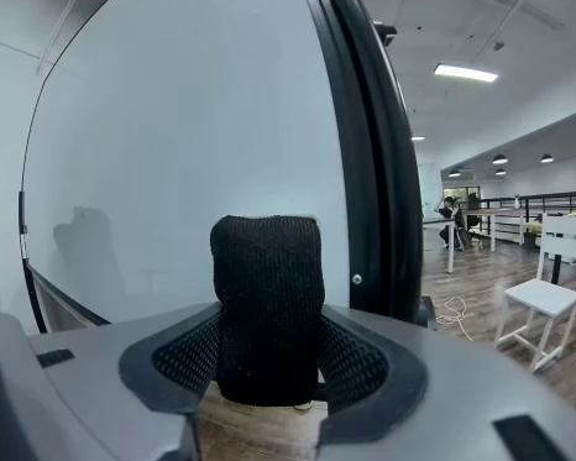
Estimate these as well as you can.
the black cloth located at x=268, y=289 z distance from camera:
8.6 cm
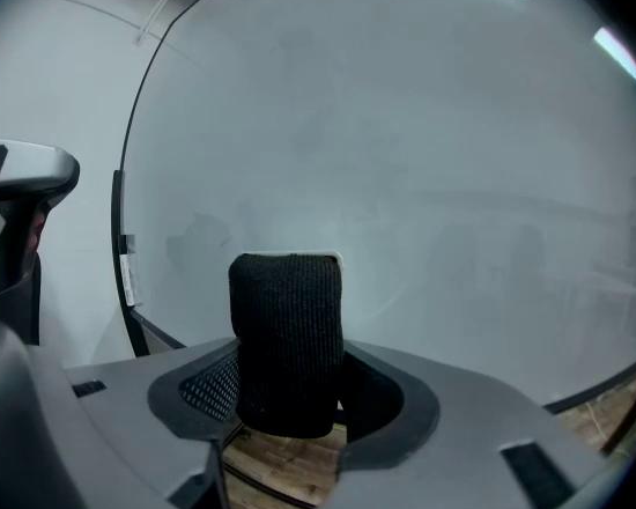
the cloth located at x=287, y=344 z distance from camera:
8.4 cm
